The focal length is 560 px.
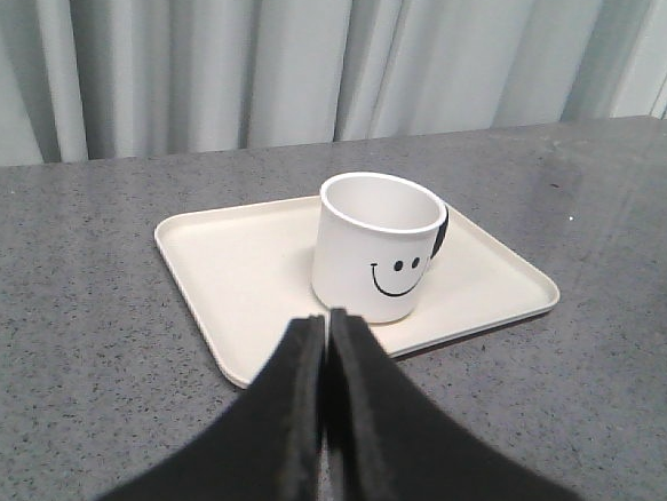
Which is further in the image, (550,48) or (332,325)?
(550,48)

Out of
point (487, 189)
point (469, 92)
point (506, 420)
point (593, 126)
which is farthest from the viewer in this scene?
point (593, 126)

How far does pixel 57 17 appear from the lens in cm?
49.8

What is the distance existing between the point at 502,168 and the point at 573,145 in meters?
0.200

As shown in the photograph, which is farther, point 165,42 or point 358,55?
point 358,55

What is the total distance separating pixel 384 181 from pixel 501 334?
149 mm

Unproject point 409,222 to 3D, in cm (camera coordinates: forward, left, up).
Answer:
(44.0, -5.9, 2.2)

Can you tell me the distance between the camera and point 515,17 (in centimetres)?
80.5

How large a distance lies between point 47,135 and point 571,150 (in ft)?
2.338

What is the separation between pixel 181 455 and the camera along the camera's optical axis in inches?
2.67

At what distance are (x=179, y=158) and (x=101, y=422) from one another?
14.40 inches

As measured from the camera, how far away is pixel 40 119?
0.553 meters

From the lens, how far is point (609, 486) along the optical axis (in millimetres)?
335

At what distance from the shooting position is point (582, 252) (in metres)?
0.578

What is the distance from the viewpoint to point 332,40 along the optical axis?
65.7 centimetres

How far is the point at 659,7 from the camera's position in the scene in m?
0.956

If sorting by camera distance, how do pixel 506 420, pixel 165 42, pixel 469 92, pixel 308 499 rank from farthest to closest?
pixel 469 92
pixel 165 42
pixel 506 420
pixel 308 499

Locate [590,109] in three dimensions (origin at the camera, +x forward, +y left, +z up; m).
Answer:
(1.028, -0.470, 0.259)

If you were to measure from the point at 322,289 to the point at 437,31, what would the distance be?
48.5 cm

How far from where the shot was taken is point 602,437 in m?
0.366

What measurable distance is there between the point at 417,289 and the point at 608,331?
174 mm

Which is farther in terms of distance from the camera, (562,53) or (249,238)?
(562,53)

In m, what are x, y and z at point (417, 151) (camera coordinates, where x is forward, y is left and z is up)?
(0.751, -0.112, 0.133)
